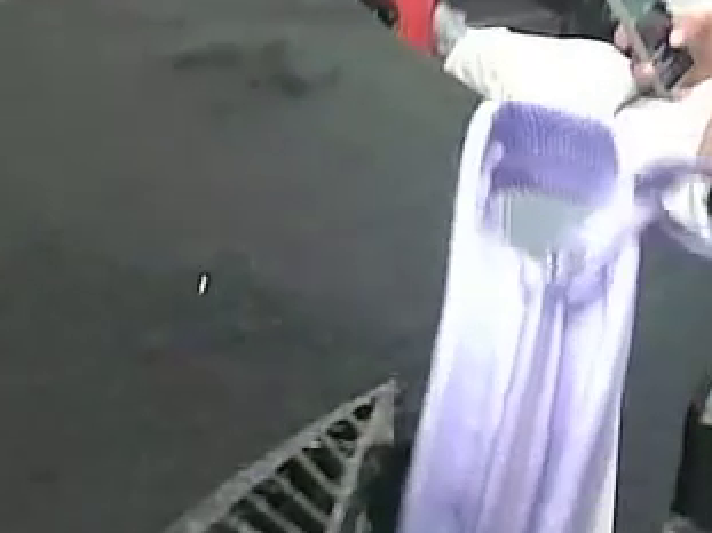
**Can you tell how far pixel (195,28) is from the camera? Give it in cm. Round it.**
66 centimeters

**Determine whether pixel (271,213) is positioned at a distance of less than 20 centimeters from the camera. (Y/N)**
N

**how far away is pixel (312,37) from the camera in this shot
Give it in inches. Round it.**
27 inches

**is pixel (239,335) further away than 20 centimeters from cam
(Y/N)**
Y

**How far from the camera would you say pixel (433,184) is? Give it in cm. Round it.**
55 centimeters

